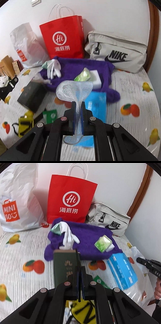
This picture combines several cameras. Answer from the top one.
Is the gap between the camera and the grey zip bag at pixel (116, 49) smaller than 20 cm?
no
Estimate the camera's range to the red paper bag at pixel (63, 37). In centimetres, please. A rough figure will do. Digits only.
36
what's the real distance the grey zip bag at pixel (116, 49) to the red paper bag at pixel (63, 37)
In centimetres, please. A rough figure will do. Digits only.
28
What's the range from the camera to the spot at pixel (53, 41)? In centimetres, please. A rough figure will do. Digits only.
38
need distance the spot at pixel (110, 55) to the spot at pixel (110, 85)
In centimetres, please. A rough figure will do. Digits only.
15
